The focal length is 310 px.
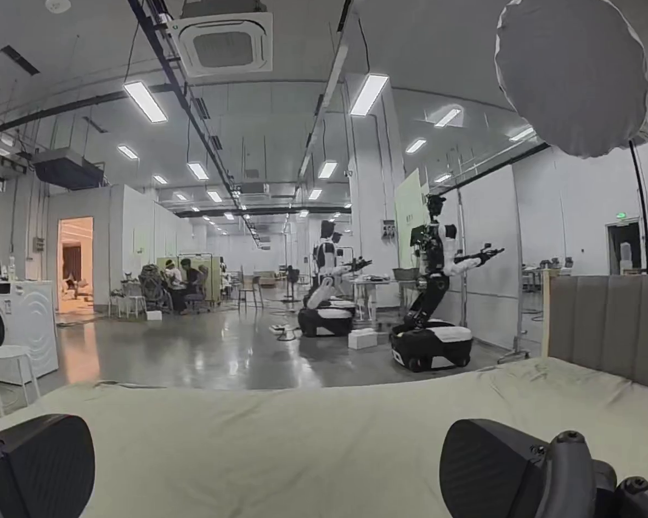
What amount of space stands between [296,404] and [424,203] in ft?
10.965

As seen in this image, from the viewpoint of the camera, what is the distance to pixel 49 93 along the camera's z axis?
14.284ft

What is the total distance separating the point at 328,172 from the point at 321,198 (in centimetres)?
111.9

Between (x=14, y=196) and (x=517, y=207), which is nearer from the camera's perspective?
(x=517, y=207)

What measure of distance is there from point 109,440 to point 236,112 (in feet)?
27.031

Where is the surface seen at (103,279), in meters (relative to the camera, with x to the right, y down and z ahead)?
(-4.988, 0.432, 5.888)

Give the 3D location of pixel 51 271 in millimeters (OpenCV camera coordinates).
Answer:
(-6540, 258, 5550)

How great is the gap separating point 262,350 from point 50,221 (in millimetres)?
6694

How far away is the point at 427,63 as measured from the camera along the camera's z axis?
19.123 ft

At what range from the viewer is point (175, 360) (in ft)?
9.390

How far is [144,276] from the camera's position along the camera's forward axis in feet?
18.820

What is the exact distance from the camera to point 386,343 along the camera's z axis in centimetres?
363.9

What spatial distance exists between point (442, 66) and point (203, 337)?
23.764 feet

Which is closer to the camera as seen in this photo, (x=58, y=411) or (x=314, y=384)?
(x=58, y=411)

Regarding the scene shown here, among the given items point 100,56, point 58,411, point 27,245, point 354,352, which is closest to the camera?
point 58,411

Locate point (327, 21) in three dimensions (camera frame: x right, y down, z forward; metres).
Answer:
(0.250, -4.232, 4.554)

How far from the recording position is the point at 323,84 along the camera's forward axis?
261.04 inches

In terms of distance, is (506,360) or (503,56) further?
(506,360)

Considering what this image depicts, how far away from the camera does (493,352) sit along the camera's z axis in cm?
283.7

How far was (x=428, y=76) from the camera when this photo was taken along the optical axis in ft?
20.937

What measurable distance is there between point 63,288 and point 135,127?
183.08 inches

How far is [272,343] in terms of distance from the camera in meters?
3.773

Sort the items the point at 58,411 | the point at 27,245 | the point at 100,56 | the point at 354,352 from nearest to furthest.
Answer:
the point at 58,411, the point at 354,352, the point at 100,56, the point at 27,245
